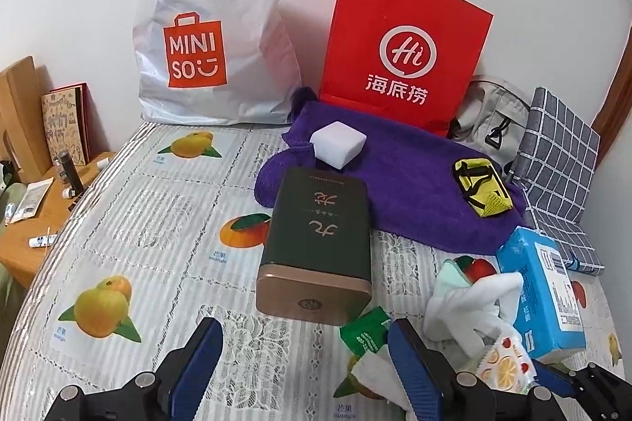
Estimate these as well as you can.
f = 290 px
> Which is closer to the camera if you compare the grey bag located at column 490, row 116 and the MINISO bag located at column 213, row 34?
MINISO bag
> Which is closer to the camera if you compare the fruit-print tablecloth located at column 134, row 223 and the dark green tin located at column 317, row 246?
dark green tin
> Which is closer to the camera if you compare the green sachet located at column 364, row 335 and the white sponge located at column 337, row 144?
green sachet
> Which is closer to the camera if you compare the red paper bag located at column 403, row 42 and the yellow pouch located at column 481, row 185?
red paper bag
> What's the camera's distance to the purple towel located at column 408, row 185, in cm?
36.3
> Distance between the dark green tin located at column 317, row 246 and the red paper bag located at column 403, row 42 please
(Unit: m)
0.332
